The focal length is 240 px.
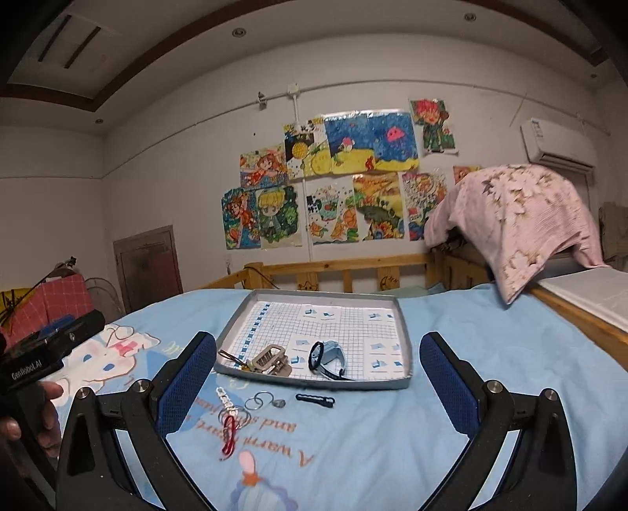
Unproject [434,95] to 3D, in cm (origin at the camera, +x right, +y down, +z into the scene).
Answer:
(71.8, -103.1, 106.5)

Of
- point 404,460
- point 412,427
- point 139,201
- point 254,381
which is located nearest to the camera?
point 404,460

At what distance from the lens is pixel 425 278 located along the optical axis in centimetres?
124.4

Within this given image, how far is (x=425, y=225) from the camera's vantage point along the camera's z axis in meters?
1.140

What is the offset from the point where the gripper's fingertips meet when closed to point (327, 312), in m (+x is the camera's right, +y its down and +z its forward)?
(0.024, 0.071, 0.422)

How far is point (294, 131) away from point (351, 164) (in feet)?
1.320

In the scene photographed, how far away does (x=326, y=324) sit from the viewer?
0.512m

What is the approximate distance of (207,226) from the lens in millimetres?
1495

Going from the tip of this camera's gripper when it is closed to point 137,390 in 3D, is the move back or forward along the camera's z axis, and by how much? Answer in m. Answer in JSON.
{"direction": "back", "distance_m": 0.073}

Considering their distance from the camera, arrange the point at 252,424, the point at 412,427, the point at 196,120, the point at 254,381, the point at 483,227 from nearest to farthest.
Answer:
the point at 412,427
the point at 252,424
the point at 254,381
the point at 483,227
the point at 196,120

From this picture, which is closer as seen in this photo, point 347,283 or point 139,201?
point 347,283

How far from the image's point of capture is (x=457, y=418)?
0.062 m

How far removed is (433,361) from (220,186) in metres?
1.598

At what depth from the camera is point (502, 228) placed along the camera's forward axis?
479 mm

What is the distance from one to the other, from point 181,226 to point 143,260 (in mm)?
597

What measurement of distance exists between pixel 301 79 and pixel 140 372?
5.403 ft

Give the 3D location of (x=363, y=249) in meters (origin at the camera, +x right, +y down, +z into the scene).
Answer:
(0.260, -0.092, 1.323)

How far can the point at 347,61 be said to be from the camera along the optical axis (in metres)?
1.119

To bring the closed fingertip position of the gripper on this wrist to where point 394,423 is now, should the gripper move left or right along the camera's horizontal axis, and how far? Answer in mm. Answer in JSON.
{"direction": "right", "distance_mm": 101}

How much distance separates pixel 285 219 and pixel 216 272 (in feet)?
2.002

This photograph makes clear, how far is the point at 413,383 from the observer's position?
337 millimetres

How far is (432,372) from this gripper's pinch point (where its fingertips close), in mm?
64

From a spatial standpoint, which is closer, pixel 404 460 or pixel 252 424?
pixel 404 460

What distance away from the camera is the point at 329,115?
4.004 ft

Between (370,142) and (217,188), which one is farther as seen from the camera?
(217,188)

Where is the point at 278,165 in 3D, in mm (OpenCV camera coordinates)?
(-220, -589, 1332)

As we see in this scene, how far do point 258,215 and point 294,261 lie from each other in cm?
35.5
